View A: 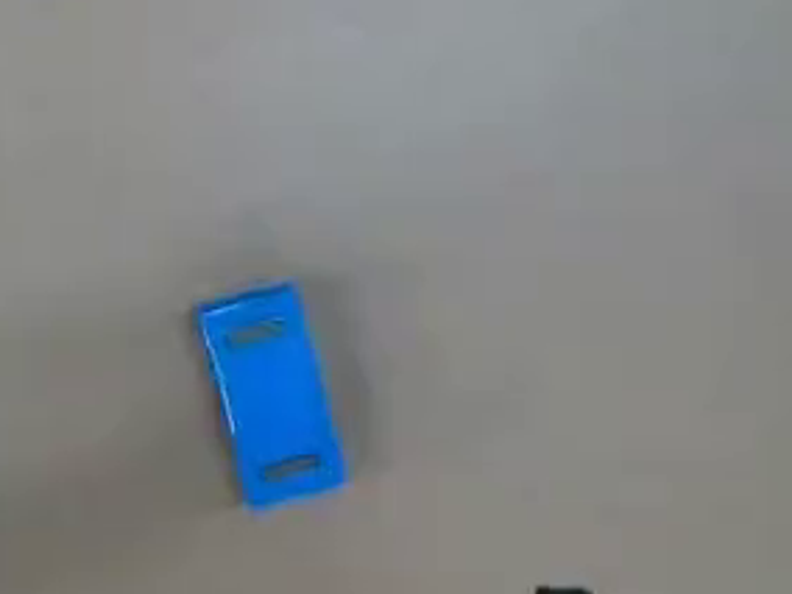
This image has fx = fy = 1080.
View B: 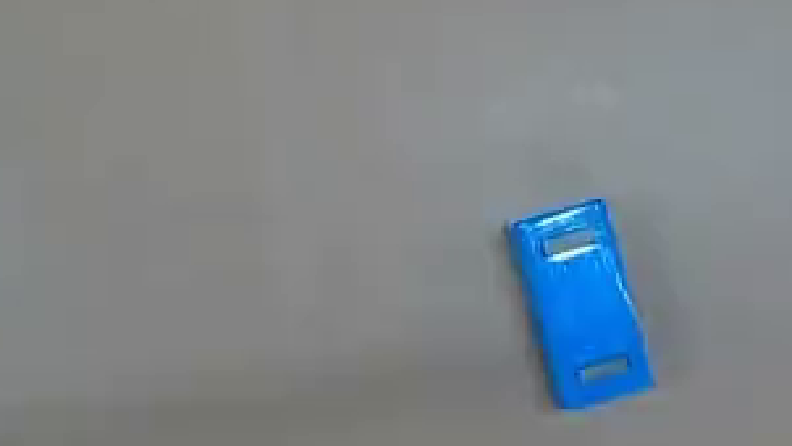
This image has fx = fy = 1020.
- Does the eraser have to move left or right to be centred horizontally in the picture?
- Left.
